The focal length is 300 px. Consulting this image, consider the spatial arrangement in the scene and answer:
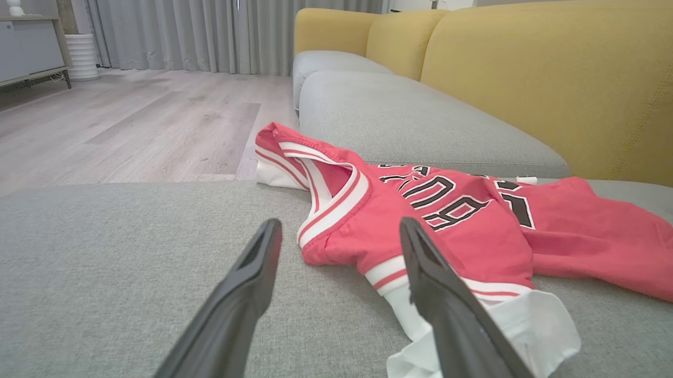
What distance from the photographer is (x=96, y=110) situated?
5.907 ft

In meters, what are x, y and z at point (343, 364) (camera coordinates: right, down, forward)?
(0.004, 0.097, 0.159)

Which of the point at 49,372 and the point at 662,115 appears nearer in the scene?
the point at 49,372

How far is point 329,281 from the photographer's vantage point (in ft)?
0.694

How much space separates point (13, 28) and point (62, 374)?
260.1 cm

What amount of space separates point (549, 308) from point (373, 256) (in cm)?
9.5

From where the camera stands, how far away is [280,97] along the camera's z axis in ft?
7.927

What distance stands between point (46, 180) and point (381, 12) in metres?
3.280

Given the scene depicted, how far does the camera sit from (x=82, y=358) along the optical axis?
0.151m

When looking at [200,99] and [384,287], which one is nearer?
[384,287]

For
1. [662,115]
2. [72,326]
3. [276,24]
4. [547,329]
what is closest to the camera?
[547,329]

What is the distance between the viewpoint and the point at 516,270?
20.4cm

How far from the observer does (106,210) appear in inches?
11.39

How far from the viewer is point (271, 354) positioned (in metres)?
0.161

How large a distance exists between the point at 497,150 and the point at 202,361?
0.678m

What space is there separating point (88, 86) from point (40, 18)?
0.529 m

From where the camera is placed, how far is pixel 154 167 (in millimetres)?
1200

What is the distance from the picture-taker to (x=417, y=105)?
0.812m

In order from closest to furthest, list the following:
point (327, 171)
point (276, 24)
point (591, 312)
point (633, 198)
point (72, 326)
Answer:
point (72, 326) < point (591, 312) < point (327, 171) < point (633, 198) < point (276, 24)

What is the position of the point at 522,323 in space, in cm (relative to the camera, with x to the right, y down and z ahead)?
(8.9, 6.5, 13.7)

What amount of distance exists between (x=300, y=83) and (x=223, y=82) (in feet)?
4.637

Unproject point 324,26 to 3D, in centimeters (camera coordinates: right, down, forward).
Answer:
(-9.4, -133.6, 251.1)

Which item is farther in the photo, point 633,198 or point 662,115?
point 662,115
